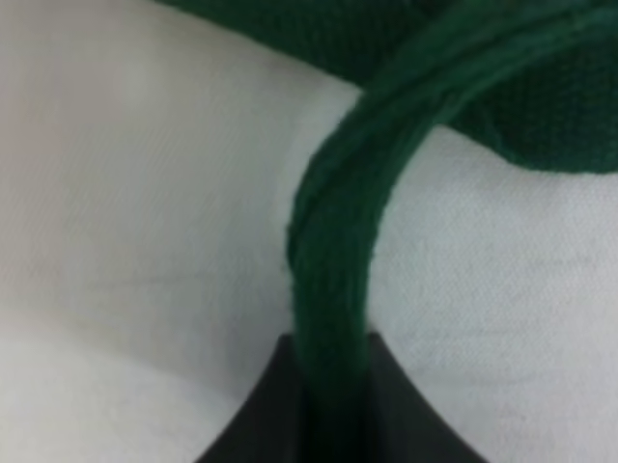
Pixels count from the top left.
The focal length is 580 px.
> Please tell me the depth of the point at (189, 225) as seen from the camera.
Approximately 12.0 cm.
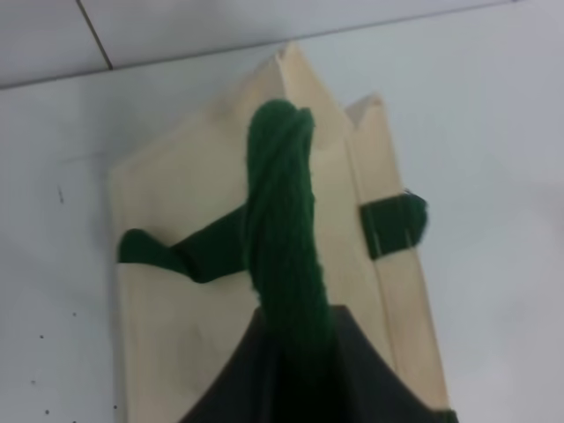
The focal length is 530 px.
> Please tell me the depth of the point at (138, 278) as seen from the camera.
Approximately 44.0 cm.
